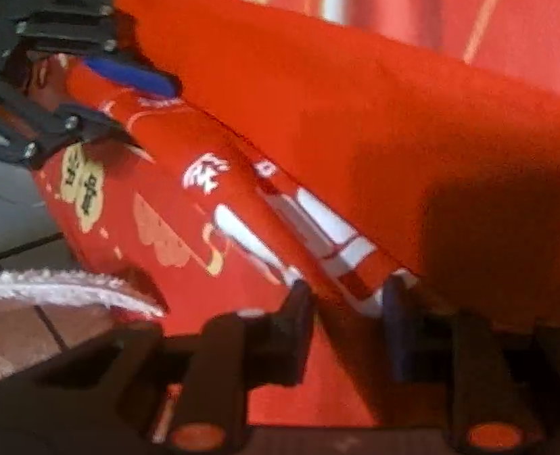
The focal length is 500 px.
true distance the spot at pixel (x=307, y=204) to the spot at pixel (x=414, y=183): 0.05 metres
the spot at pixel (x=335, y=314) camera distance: 0.15 metres
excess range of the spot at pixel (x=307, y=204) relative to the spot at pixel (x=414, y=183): 0.03 metres
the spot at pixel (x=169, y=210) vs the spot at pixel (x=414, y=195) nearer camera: the spot at pixel (x=414, y=195)
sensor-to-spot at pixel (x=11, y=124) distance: 0.26 metres
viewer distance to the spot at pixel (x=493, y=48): 0.15 metres
